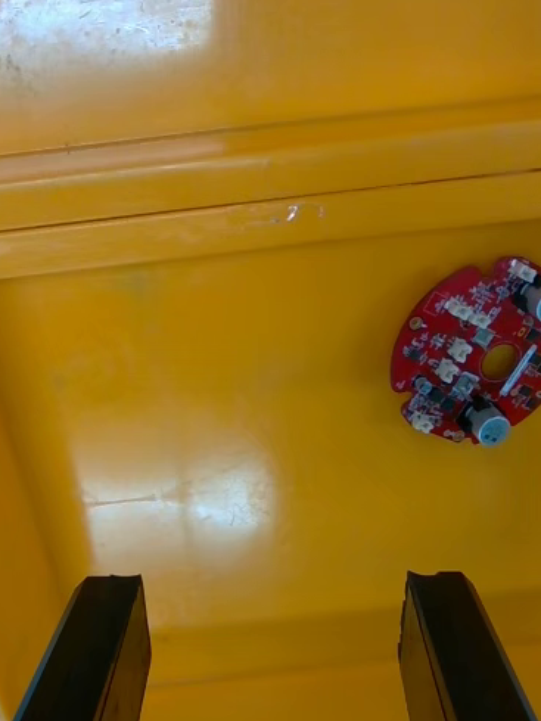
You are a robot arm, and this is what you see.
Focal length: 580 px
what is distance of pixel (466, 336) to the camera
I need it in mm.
Pixel (466, 336) sits about 254 mm away.
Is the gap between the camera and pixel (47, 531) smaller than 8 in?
No.
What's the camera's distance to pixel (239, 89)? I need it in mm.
It's 223 mm away.
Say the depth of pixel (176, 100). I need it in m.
About 0.224 m from the camera.
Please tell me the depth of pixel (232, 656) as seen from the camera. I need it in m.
0.351 m, roughly.
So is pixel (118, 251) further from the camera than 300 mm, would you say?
No.
